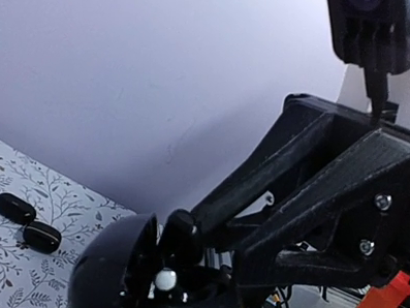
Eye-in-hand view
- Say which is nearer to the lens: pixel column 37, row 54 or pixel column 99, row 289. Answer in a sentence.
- Of pixel column 99, row 289 and pixel column 37, row 54, the one nearer the lens is pixel column 99, row 289.
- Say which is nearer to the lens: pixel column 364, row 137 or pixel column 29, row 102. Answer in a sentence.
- Of pixel column 29, row 102 and pixel column 364, row 137, the one nearer the lens is pixel column 364, row 137.
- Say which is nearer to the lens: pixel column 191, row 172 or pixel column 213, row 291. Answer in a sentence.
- Of pixel column 213, row 291 and pixel column 191, row 172, the one nearer the lens is pixel column 213, row 291.
